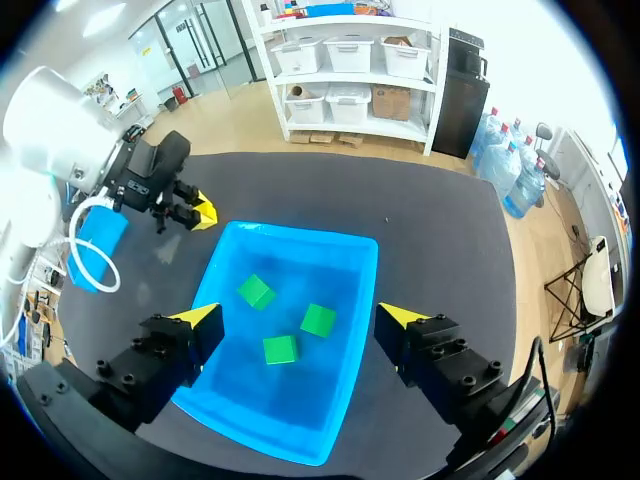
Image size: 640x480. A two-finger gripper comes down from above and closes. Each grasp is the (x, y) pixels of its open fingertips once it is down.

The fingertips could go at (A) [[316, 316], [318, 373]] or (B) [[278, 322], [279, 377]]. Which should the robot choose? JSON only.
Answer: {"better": "B", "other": "misses"}

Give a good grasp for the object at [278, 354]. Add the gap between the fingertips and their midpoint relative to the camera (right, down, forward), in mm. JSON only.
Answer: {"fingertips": [[284, 318], [288, 380]], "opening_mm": 76, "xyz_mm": [-25, 134, 216]}

